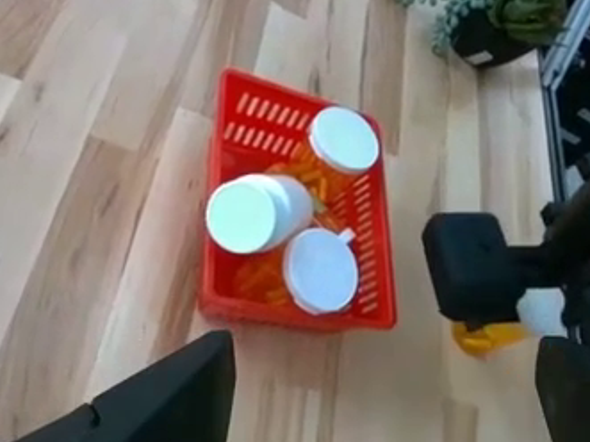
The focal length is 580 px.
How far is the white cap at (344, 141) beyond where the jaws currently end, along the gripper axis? 26.2 centimeters
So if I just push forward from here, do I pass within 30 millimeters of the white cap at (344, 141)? Yep
